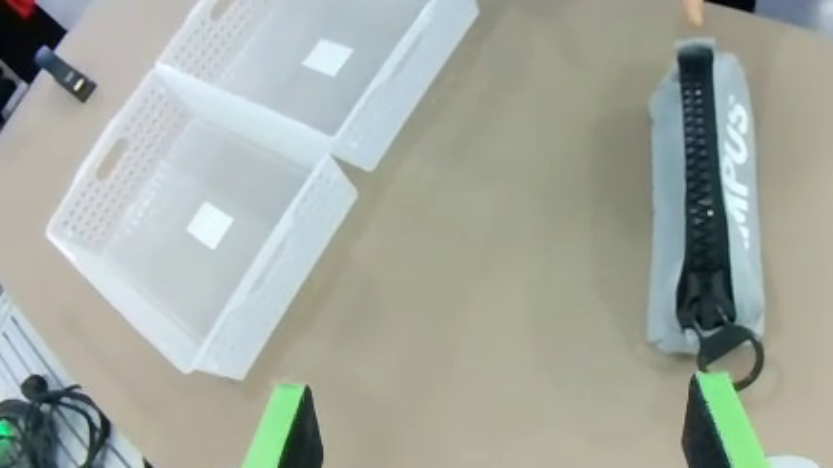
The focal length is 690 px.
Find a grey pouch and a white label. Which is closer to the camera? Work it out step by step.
Grey pouch: at (708, 286), depth ≈ 38.6 cm
White label: at (328, 58), depth ≈ 68.7 cm
Comparison: 38.6 < 68.7
Closer to the camera: grey pouch
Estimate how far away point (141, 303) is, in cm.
58.8
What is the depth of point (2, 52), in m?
1.689
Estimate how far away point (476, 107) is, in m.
0.601
